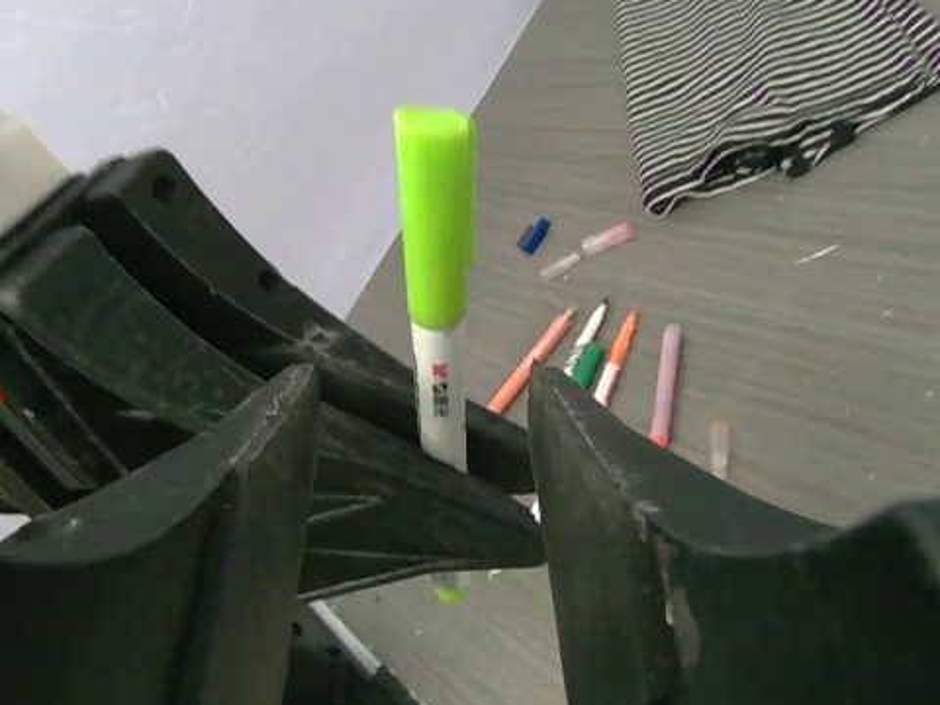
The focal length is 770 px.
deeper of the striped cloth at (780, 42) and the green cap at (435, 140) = striped cloth
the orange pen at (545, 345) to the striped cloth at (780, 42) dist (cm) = 28.8
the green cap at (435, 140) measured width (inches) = 0.5
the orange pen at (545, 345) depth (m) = 0.581
